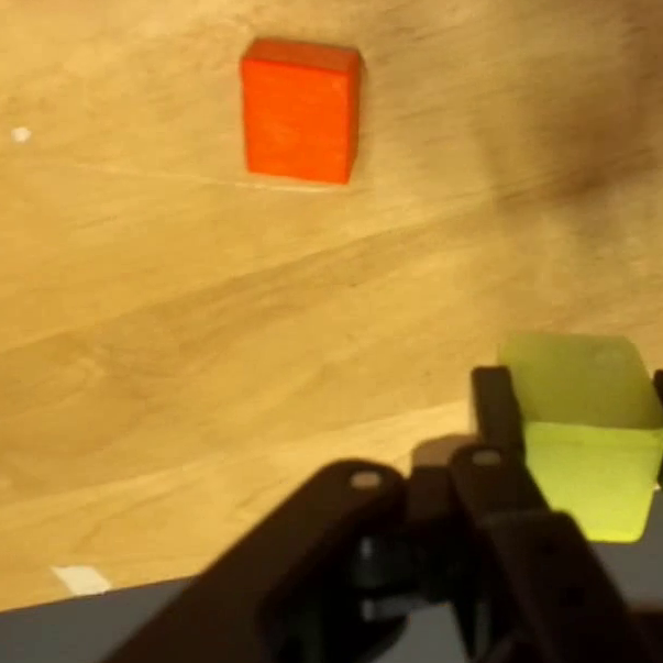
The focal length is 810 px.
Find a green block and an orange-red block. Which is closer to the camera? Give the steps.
Green block: pixel (590, 405), depth ≈ 15.5 cm
Orange-red block: pixel (297, 75), depth ≈ 20.2 cm
Compare the depths: 15.5 < 20.2
Closer: green block
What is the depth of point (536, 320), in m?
0.270
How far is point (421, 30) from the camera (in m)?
0.209
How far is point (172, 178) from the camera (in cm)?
24.5
